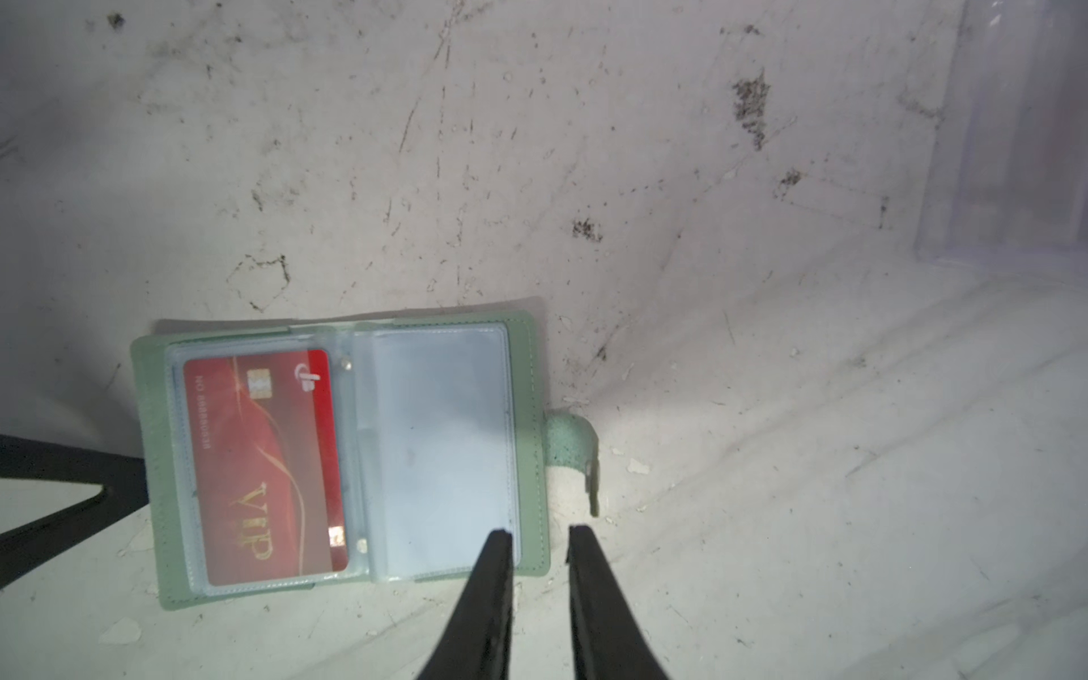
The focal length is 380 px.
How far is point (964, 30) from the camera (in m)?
0.160
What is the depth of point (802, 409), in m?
0.168
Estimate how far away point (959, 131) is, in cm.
16.3
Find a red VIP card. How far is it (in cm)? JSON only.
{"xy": [262, 426], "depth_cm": 15.7}
